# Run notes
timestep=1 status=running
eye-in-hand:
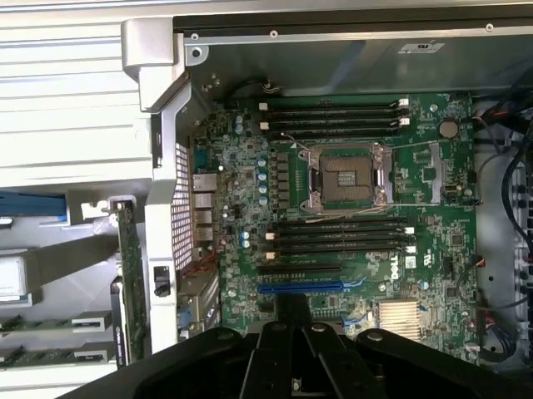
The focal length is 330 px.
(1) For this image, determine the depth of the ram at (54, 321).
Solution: 37.0 centimeters.
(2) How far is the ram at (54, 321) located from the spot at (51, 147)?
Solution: 20.4 centimeters.
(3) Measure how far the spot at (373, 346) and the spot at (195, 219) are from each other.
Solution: 26.4 centimeters.
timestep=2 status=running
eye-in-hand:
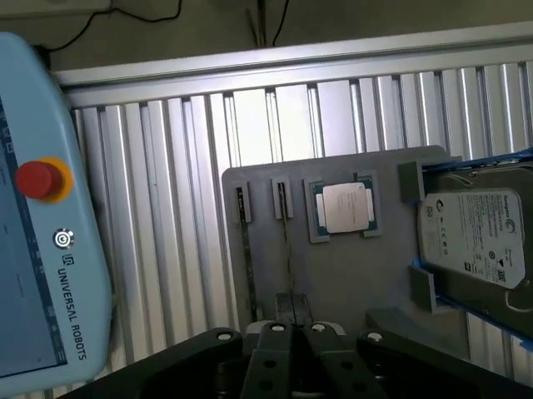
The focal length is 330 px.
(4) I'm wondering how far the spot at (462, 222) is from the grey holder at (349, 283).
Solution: 11.2 centimeters.
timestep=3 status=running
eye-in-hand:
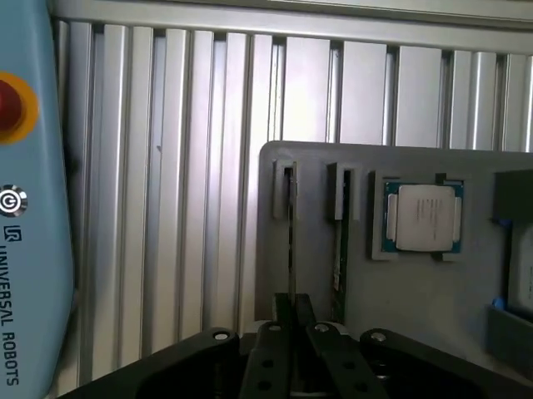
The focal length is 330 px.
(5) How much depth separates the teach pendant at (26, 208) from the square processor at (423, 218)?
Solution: 2.9 centimeters.
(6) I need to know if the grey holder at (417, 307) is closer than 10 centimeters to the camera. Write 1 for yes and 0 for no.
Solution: 0
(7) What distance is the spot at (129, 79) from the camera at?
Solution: 21.9 centimeters.
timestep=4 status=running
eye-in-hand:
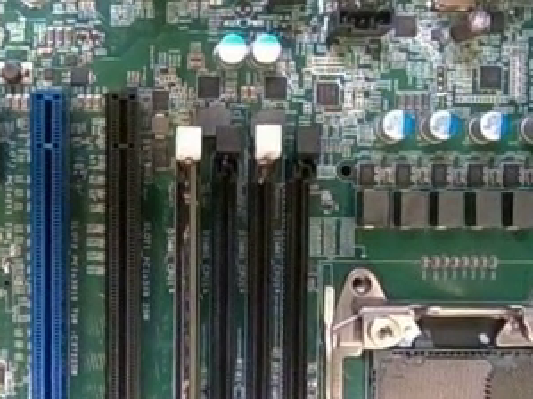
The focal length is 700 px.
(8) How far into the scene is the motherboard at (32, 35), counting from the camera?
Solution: 19.5 centimeters.
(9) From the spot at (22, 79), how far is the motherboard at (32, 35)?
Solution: 1.3 centimeters.
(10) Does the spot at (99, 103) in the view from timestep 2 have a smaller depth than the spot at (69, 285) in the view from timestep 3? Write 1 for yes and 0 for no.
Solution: 0
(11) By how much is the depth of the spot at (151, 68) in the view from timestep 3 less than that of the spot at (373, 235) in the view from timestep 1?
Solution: 13.6 centimeters.
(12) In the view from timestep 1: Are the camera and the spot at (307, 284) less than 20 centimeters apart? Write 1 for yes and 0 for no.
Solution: 0
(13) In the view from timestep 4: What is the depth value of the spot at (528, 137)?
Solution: 21.2 centimeters.
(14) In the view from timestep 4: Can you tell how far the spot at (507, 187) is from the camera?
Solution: 21.1 centimeters.
